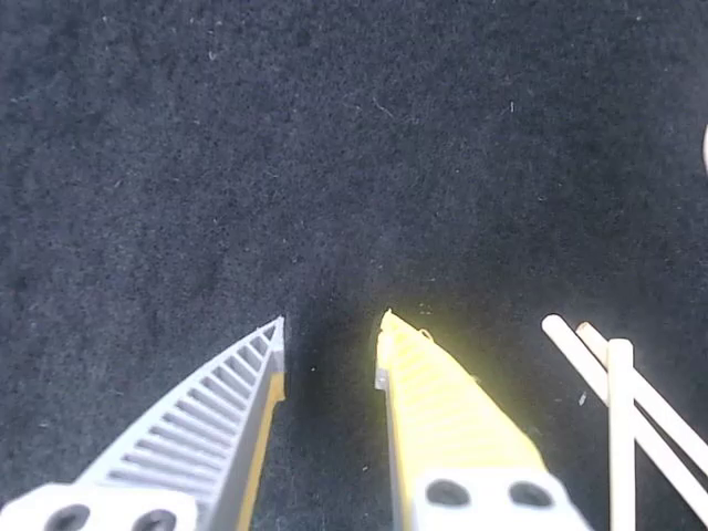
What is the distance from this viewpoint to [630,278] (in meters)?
0.14

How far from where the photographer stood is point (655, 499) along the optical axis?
0.458 feet

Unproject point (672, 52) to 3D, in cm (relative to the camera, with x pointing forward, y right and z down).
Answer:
(14.1, 9.3, -5.8)

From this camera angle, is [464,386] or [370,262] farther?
[370,262]

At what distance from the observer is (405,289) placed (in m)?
0.14

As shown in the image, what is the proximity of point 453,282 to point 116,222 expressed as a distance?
0.09 m

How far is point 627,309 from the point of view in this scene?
140 mm

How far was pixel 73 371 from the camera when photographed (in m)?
0.13

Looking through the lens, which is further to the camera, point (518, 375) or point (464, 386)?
point (518, 375)

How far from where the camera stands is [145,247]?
13.3 cm

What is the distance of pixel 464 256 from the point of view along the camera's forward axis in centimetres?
13.8

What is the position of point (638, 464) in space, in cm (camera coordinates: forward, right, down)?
(14.0, 8.3, 5.7)

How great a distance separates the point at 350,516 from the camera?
5.32 inches

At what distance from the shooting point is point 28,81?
0.13 metres

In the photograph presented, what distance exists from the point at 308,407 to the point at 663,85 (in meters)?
0.13

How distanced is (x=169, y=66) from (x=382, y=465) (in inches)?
4.73

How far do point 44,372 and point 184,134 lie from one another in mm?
72

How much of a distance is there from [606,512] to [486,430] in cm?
7.9

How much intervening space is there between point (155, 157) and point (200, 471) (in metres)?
0.09

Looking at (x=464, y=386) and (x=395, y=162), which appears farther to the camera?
(x=395, y=162)

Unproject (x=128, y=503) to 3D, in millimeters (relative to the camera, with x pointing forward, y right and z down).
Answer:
(66, -28, 32)
